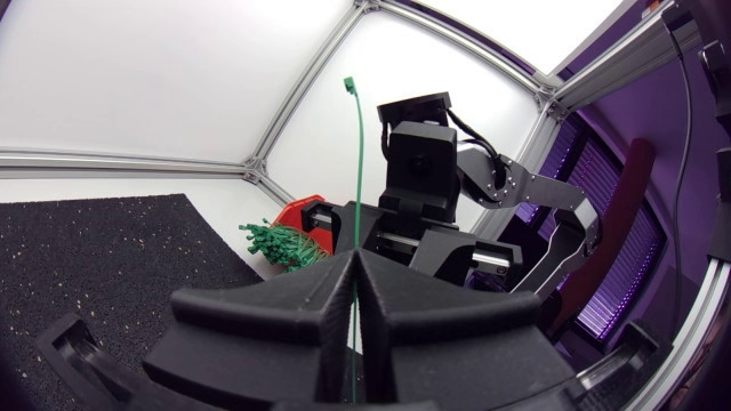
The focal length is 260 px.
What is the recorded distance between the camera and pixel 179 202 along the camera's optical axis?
1.473 feet

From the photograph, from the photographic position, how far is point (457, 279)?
0.496ft

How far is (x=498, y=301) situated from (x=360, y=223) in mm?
120

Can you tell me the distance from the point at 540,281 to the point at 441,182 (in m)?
0.222

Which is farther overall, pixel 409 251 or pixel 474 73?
pixel 474 73

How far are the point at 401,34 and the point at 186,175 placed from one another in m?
0.776

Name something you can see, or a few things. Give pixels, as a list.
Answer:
- tie (360, 162)

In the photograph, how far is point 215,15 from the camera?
40.6 centimetres

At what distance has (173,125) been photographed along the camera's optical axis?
492 millimetres

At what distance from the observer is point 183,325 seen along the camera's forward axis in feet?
0.108

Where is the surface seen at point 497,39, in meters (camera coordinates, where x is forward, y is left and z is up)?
(0.584, -0.417, 0.430)

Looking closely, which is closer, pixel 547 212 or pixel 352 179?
pixel 352 179

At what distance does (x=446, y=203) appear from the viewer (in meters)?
0.163

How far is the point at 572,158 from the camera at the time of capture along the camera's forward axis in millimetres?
1919

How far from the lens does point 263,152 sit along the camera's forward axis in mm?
841

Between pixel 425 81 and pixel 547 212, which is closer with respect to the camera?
pixel 425 81

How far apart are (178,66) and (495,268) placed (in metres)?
0.621

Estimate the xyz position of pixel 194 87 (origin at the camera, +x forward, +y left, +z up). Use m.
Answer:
(0.489, 0.373, 0.231)
